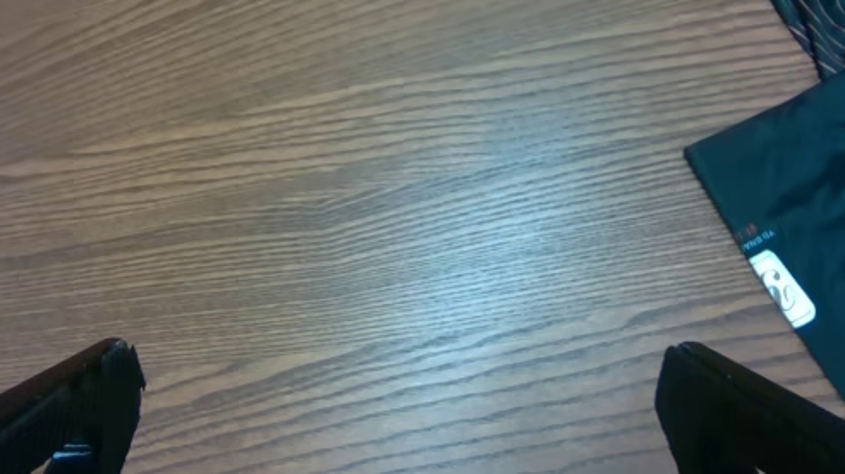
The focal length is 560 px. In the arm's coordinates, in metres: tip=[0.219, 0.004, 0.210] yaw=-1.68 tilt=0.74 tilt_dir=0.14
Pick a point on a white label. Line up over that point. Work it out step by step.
White label: pixel (799, 308)
Where the gripper would land: (490, 344)
Gap right in the image ≈ 0.149 m
Gap up in the image ≈ 0.017 m
Image right, in the arm's axes = (cos(yaw), sin(yaw)) = (cos(-1.68), sin(-1.68)) = (-0.109, -0.994)
Image up, in the arm's axes = (-sin(yaw), cos(yaw)) = (0.994, -0.109)
Move = gap right × image right + gap up × image up = 0.149 × (-0.109, -0.994) + 0.017 × (0.994, -0.109) = (0.001, -0.150) m
New position = tip + move = (0.219, 0.004) + (0.001, -0.150) = (0.220, -0.146) m
Length of the move = √(0.001² + (-0.150)²) = 0.150 m
Lined up already (within 0.02 m)? 0.150 ≥ 0.02, so no
